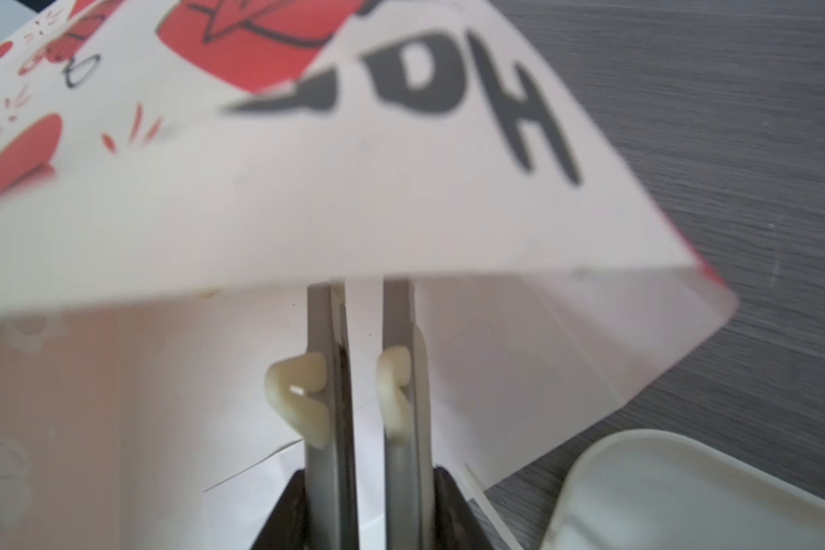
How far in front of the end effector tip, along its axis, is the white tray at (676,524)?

2.3 centimeters.

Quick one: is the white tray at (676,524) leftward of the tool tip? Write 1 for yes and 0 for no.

0

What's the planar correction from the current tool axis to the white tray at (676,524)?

11.8 centimeters to the right, 5.7 centimeters down.

